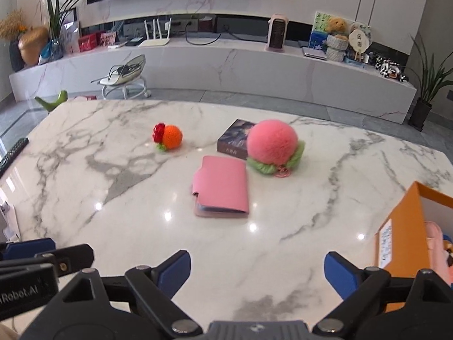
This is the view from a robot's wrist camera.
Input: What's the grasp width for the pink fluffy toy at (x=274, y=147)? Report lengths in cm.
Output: 8.8 cm wide.
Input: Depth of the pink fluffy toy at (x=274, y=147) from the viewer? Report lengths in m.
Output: I'd say 0.359 m.
